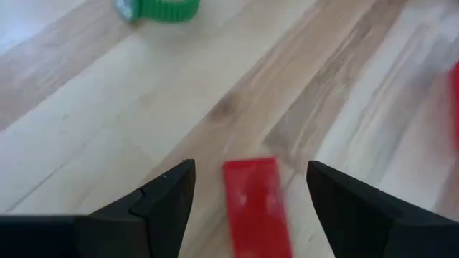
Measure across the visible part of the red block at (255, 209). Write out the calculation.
Real span ≈ 3.8 cm
Edge pixels: (227, 214), (283, 205)
Apparent span = sqrt((283 - 227)^2 + (214 - 205)^2) = 57 px
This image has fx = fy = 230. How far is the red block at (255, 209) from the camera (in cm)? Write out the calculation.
Depth = focal length * real span / apparent span = 230 * 3.8 / 57 = 15.3 cm
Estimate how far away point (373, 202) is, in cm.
6.6
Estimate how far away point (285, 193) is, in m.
0.161
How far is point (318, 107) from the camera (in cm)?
18.6
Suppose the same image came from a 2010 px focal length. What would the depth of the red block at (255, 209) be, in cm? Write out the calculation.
Depth = focal length * real span / apparent span = 2010 * 3.8 / 57 = 134.0 cm
